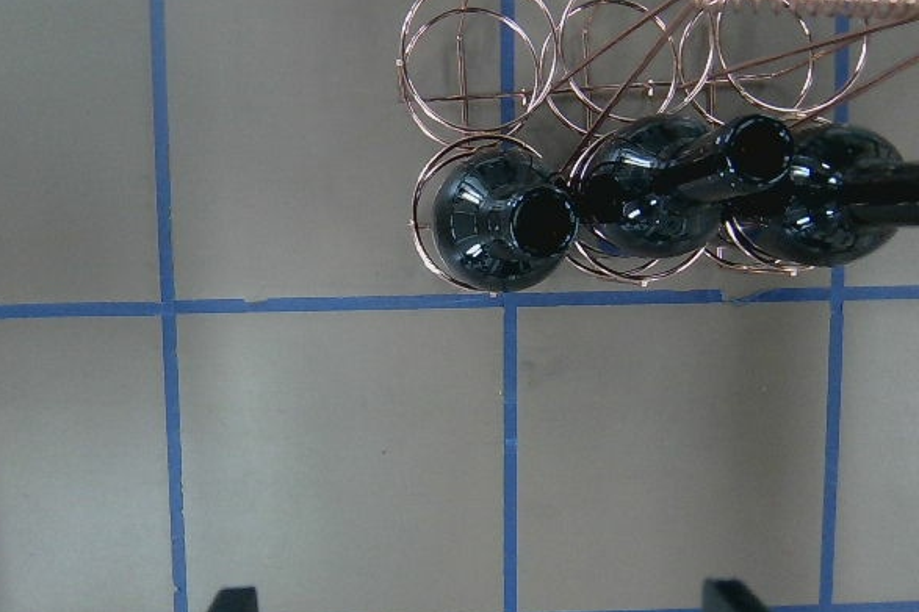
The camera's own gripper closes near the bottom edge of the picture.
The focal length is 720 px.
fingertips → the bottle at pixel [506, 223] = 6 in
